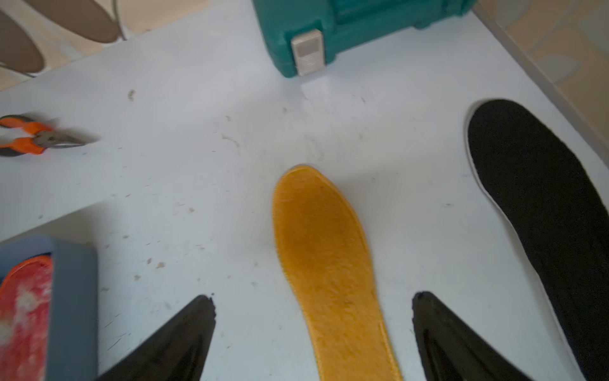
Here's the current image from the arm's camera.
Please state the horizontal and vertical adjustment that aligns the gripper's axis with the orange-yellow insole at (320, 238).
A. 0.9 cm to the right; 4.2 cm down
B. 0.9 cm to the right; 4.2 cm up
A.
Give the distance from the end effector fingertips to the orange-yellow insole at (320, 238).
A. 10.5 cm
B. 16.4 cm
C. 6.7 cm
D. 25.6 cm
A.
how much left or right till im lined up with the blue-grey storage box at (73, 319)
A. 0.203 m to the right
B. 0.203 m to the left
B.
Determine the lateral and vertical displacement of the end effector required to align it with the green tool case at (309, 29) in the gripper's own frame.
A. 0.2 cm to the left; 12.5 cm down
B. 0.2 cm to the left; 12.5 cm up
B.
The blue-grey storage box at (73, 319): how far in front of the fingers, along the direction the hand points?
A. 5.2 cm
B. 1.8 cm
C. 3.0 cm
A.
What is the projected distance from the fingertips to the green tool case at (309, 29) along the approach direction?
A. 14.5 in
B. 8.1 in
B.
